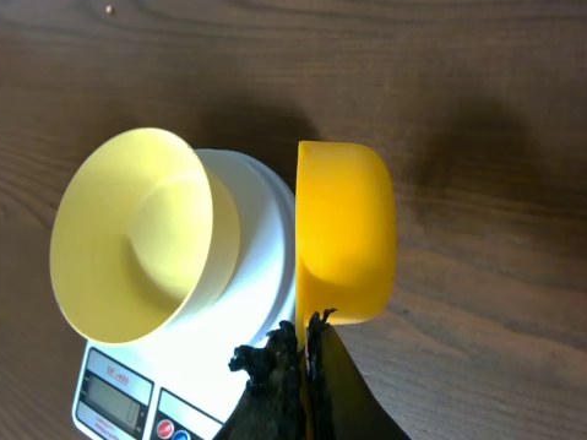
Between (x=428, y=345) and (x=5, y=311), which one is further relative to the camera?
(x=5, y=311)

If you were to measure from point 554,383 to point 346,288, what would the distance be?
14.2 centimetres

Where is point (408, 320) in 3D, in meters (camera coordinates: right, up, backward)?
(0.064, -0.056, -0.223)

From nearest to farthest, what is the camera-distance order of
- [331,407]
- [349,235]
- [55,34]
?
[331,407], [349,235], [55,34]

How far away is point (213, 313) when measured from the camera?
23.2 cm

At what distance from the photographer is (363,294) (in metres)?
0.120

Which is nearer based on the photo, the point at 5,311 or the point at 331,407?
the point at 331,407

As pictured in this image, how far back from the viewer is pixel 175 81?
0.344 meters

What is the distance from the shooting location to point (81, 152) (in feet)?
1.239

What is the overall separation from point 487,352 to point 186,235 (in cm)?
18.0

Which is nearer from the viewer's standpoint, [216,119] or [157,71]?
[216,119]

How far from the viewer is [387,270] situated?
0.125 metres

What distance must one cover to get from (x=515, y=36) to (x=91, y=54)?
38.6cm

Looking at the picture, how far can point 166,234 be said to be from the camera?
253mm

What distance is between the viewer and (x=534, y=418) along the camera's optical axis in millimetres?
190

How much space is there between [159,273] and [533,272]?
0.213 meters

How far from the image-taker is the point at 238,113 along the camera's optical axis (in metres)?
0.307

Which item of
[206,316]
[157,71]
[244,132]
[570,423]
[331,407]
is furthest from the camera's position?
[157,71]

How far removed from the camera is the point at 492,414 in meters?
0.197

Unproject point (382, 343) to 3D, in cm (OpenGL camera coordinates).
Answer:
(5.1, -7.0, -22.6)

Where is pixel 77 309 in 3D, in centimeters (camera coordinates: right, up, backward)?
(-12.2, -5.1, -22.4)

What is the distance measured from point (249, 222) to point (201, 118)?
0.132 m

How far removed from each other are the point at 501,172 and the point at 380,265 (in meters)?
0.136
